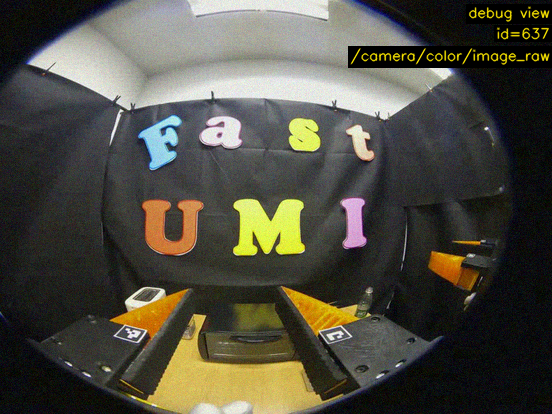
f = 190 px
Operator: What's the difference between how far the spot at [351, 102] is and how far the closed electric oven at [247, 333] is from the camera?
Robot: 0.658 m
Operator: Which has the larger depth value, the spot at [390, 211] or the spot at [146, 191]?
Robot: the spot at [390, 211]
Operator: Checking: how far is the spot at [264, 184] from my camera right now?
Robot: 0.826 m
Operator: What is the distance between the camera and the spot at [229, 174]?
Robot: 0.800 m
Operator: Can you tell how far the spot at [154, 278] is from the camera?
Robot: 0.635 m
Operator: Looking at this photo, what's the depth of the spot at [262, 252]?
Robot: 0.762 m
